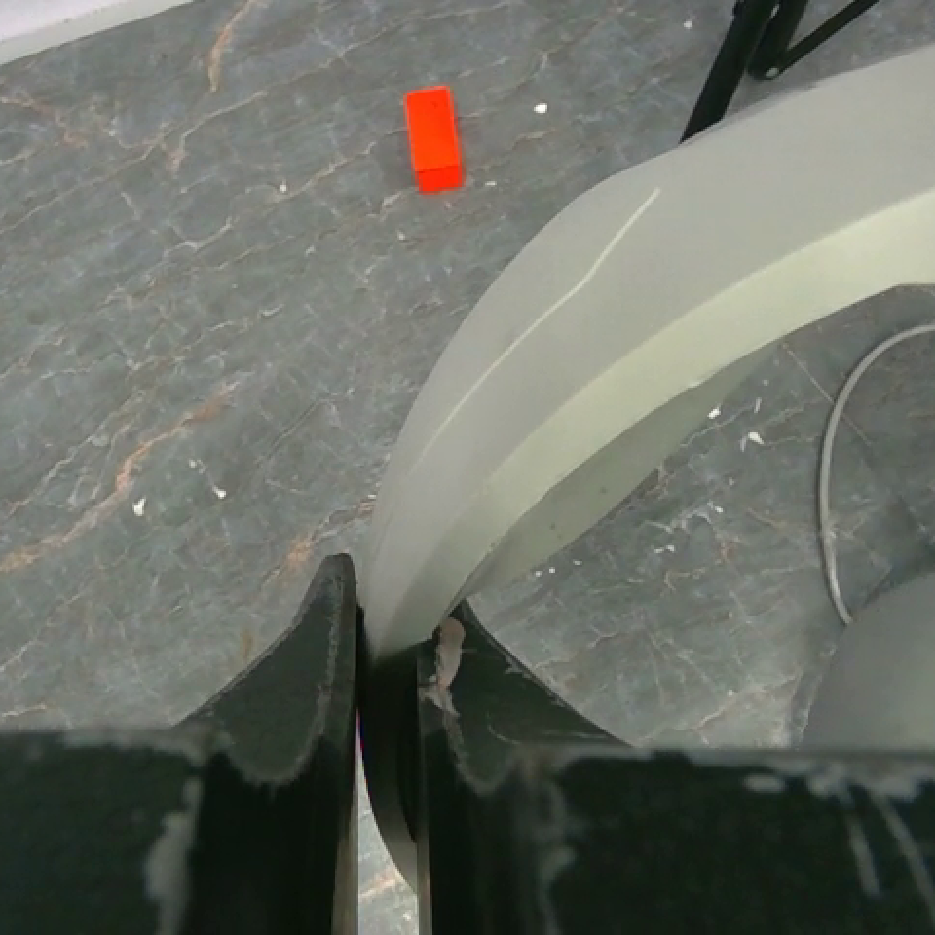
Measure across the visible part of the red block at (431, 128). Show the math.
Actual size ~ 5.8 cm
Edges: (426, 87), (440, 190)
Apparent size = sqrt((440 - 426)**2 + (190 - 87)**2) = 104 px
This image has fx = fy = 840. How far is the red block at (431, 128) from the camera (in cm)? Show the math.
Distance from the camera = focal length * actual size / apparent size = 840 * 5.8 / 104 = 46.8 cm
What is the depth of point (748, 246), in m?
0.08
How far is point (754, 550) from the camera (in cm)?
42.1
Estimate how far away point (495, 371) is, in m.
0.10
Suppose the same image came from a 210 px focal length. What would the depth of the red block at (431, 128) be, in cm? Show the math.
Distance from the camera = focal length * actual size / apparent size = 210 * 5.8 / 104 = 11.7 cm
